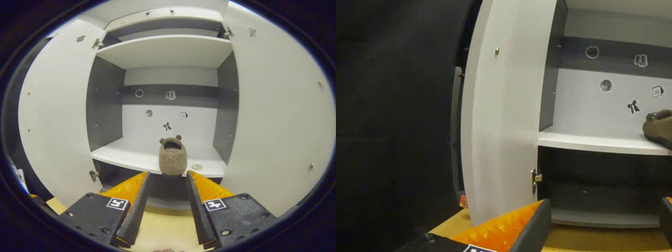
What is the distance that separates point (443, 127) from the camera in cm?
108.3

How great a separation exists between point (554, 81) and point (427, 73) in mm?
594

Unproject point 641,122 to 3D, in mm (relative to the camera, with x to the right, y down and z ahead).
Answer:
(425, -8, 608)

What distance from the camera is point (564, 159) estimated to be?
666 millimetres

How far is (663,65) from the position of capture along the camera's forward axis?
21.78 inches

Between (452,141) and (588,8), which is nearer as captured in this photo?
(588,8)

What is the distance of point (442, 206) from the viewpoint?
42.63 inches

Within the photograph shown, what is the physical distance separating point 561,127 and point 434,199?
76.2 cm

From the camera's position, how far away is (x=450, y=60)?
1051 millimetres

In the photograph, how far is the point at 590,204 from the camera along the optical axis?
484mm

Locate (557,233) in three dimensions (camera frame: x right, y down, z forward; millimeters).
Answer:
(107, 325, 535)

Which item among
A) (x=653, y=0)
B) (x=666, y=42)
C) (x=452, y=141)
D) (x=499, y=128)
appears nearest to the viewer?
(x=499, y=128)

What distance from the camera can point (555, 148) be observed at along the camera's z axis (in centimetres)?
67.3

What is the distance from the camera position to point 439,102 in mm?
1047

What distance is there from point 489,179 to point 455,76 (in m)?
0.955

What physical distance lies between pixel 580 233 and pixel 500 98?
18.72 inches

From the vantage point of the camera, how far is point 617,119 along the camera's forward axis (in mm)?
638

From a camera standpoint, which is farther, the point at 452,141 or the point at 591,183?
the point at 452,141

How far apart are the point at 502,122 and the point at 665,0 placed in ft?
1.856

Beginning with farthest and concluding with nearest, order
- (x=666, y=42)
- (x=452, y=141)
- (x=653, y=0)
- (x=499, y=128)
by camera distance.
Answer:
(x=452, y=141), (x=666, y=42), (x=653, y=0), (x=499, y=128)

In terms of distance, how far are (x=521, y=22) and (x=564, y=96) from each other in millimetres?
447

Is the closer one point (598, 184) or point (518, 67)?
point (518, 67)

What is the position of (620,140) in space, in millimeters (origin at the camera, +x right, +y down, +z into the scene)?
(264, 40, 470)
